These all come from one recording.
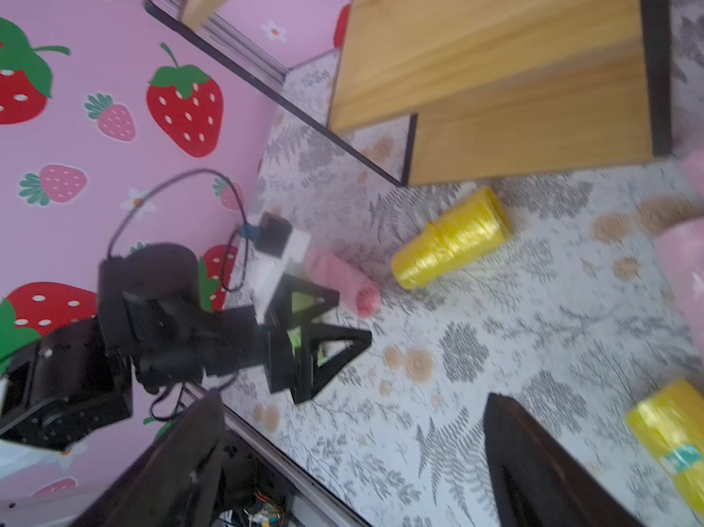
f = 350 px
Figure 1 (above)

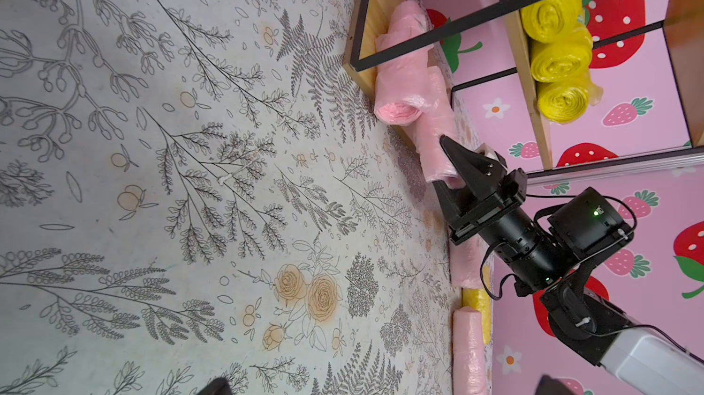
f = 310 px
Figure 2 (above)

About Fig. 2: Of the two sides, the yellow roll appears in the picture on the right.
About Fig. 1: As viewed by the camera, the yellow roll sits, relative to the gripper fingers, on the right.
